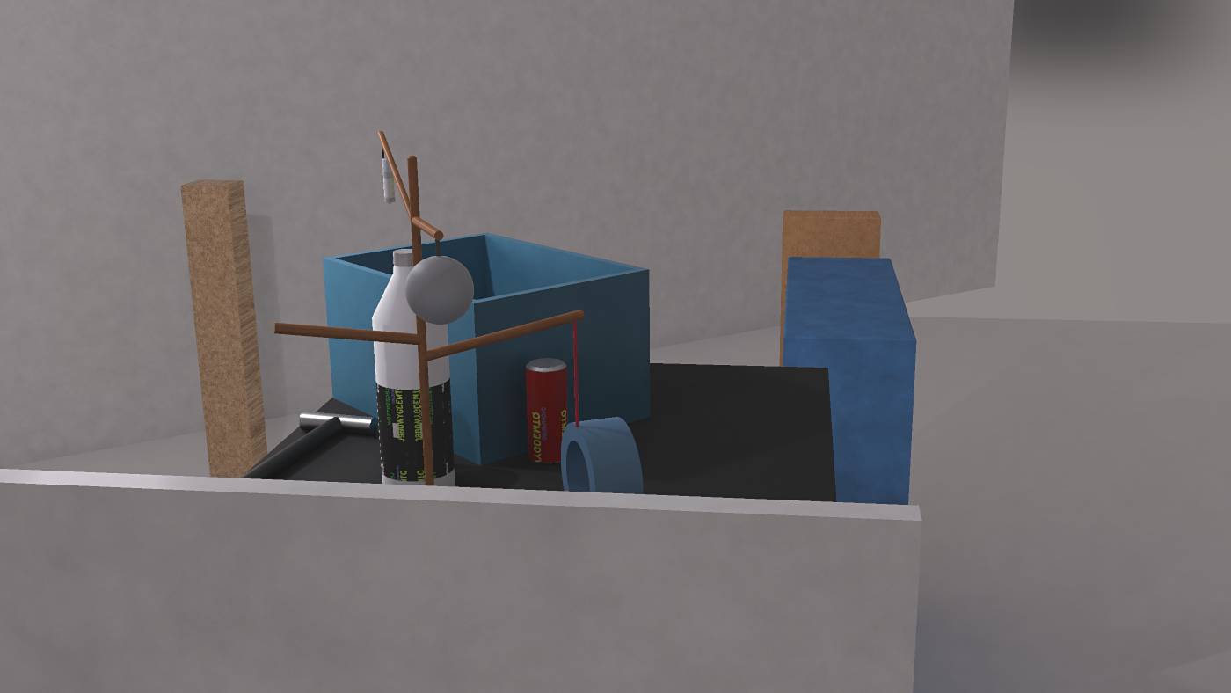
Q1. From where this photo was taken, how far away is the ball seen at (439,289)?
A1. approximately 3.4 feet

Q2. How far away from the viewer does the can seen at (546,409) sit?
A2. approximately 5.5 feet

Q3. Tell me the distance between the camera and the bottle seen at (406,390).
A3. approximately 5.0 feet

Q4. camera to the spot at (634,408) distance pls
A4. approximately 6.2 feet

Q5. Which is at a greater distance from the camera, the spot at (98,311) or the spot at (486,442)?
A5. the spot at (98,311)

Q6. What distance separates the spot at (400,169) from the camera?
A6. approximately 16.1 feet

